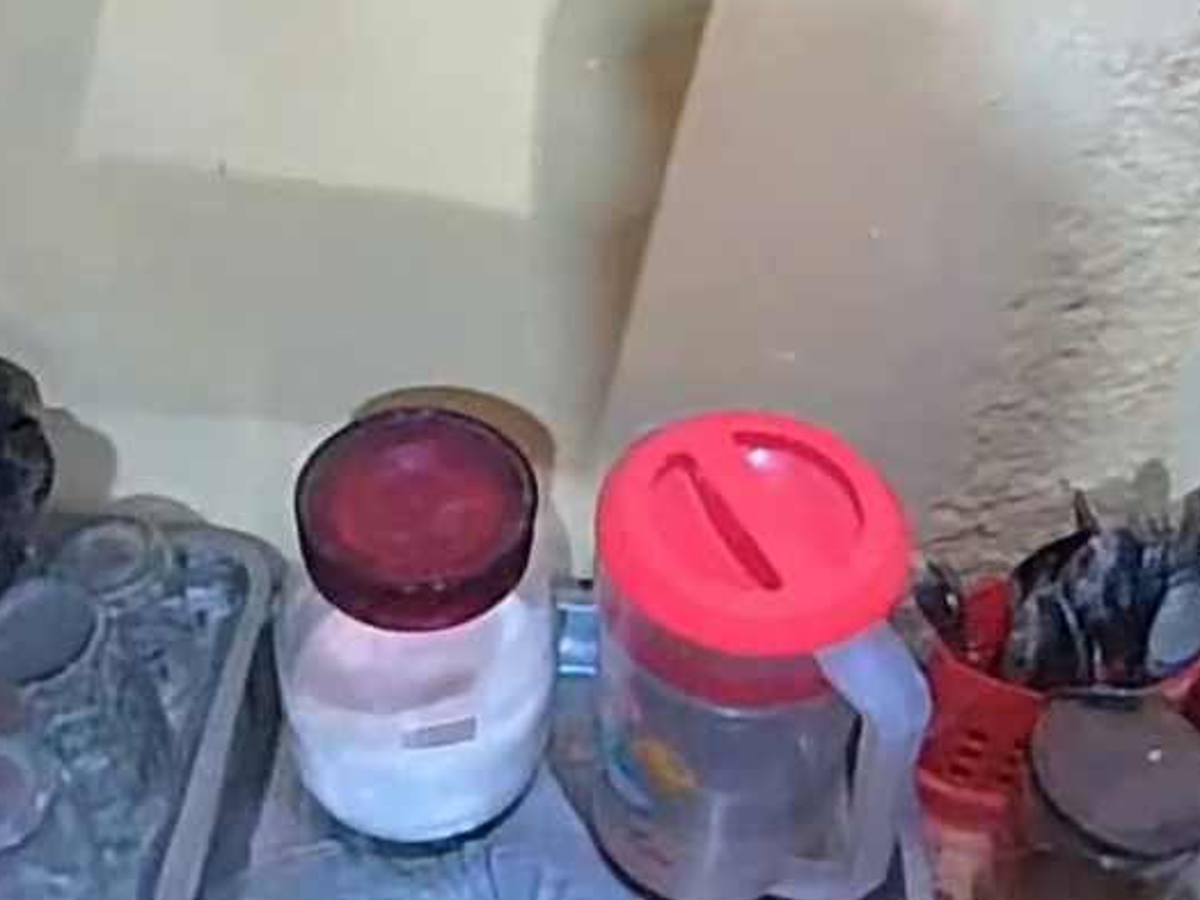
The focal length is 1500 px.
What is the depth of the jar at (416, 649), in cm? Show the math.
Endpoints: (421, 404), (410, 843)
Actual size ≈ 20.2 cm
Size in pixels = √((421 − 410)² + (843 − 404)²) = 439 px
Distance = focal length × actual size / size in pixels = 1500 × 20.2 / 439 = 69.0 cm
